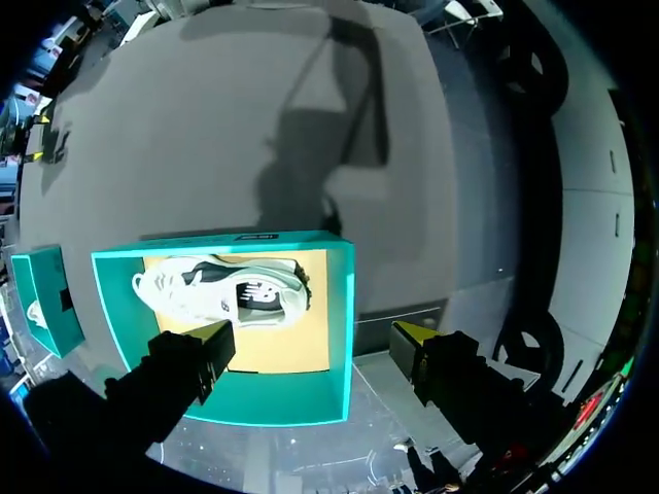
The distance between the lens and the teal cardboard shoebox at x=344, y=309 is 25 cm.
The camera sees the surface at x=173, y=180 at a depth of 32 cm.
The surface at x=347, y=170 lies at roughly 35 cm from the camera.
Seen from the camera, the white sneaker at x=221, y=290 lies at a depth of 25 cm.
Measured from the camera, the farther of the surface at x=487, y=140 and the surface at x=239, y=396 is the surface at x=487, y=140.
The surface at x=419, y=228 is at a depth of 39 cm.
